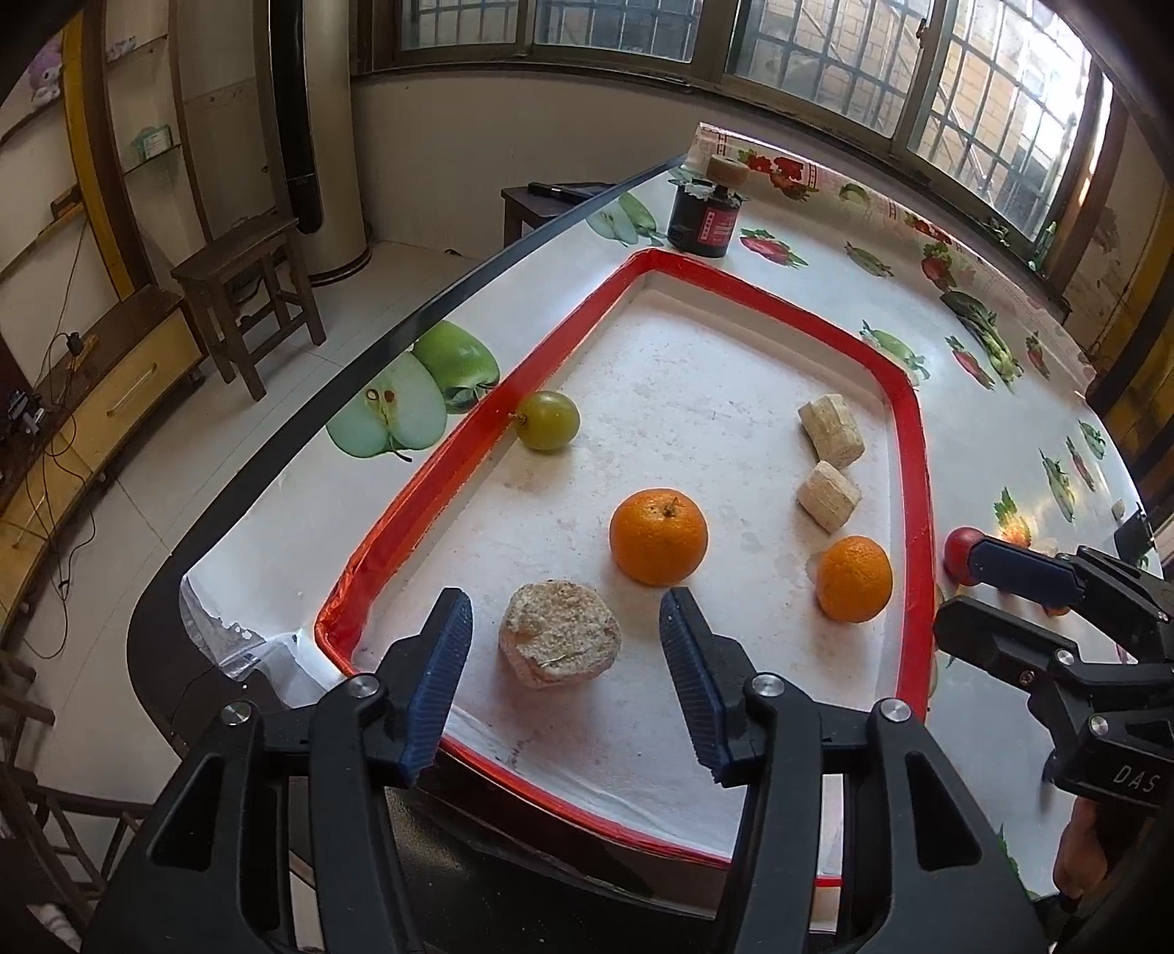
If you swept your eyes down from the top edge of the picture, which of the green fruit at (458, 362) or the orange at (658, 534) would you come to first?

The green fruit.

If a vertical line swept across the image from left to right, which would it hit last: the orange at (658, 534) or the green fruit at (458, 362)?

The orange.

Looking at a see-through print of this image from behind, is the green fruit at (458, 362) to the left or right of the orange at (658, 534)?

Right.

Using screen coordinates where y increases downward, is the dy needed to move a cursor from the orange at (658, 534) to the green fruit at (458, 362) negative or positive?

Negative.

